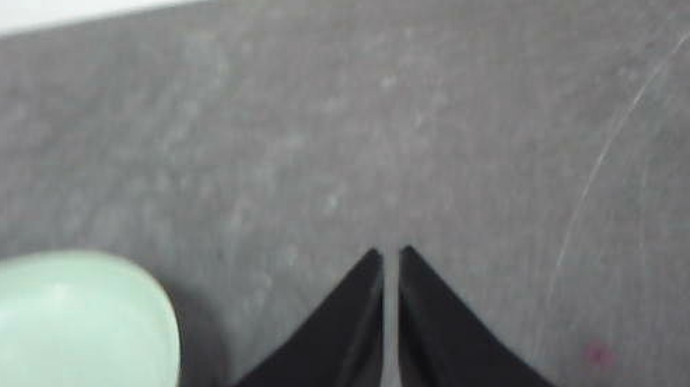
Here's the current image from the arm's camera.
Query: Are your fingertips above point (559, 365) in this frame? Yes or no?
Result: Yes.
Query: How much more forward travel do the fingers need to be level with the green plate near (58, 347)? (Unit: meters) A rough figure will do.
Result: Approximately 0.14m.
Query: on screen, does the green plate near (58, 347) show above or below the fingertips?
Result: Below.
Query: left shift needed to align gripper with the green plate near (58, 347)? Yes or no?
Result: Yes.
